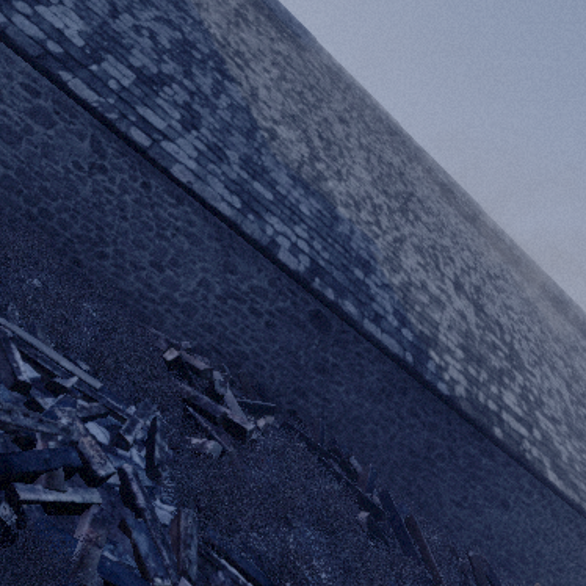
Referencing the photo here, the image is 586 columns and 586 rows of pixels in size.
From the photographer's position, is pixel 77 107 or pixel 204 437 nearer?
pixel 204 437

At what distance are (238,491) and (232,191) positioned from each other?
5.91 meters

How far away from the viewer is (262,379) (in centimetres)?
1084

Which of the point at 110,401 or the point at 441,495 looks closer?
the point at 110,401

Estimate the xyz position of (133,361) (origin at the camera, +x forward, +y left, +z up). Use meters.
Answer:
(7.32, 2.24, -0.92)

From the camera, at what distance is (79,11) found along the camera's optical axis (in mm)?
9332

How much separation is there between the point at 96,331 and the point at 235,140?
515cm

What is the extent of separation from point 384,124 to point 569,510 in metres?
12.4

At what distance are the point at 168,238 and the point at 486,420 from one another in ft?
28.2

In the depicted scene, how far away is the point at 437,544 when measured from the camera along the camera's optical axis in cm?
1026

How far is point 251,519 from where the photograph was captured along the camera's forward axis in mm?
6244

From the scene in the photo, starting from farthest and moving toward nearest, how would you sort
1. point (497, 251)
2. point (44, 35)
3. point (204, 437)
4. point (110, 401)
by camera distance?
point (497, 251)
point (44, 35)
point (204, 437)
point (110, 401)

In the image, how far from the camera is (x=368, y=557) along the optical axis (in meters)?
7.81

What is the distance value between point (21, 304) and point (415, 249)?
10.1m

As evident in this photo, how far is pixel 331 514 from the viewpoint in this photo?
8183mm

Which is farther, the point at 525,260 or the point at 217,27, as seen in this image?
the point at 525,260

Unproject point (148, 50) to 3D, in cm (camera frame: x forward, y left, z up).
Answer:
(1012, 306, 513)

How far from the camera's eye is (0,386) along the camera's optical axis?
5.30 m

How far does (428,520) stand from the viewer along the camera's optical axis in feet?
39.5

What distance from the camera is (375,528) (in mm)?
9113

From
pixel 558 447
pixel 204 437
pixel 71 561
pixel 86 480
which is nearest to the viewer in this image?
pixel 71 561

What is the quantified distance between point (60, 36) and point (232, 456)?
7.88 meters

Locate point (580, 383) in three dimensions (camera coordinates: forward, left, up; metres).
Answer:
(17.42, -9.86, -2.99)
